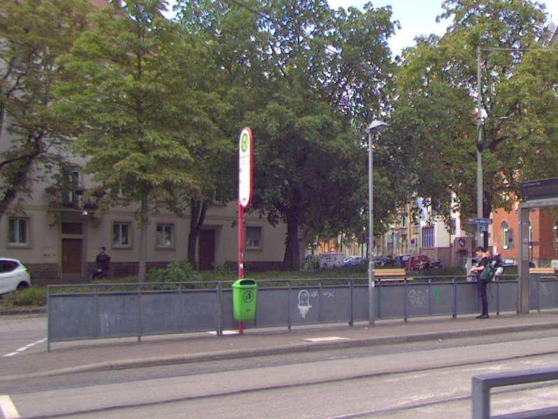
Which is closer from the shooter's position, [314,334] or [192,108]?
[314,334]

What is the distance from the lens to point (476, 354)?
9.00 metres

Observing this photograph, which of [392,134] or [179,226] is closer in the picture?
[392,134]

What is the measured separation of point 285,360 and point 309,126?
54.8 feet

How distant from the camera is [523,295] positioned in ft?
49.5

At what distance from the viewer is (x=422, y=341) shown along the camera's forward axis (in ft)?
34.2

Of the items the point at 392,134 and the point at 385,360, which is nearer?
the point at 385,360

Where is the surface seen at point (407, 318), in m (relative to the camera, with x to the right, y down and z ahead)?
(2.73, 2.21, 12.92)

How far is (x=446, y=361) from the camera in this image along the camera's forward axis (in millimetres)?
8395

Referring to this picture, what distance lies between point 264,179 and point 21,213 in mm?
17425

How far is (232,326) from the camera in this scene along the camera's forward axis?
1336 centimetres

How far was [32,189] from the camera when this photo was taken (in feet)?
120

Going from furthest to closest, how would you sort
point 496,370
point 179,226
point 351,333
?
point 179,226 > point 351,333 > point 496,370

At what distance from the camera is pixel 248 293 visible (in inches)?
448

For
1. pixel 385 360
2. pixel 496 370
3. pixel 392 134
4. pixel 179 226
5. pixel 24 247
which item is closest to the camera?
pixel 496 370

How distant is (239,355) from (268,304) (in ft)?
9.52

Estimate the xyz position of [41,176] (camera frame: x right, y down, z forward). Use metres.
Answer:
(-13.14, -1.67, 37.13)

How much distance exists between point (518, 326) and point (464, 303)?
2.32 meters

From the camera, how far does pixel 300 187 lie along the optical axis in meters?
27.0

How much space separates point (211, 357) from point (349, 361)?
6.47 ft

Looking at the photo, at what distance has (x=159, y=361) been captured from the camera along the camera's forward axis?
8676 mm

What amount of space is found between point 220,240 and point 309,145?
21495 millimetres

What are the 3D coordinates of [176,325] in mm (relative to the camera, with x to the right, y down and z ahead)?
(-1765, 1950, 11117)
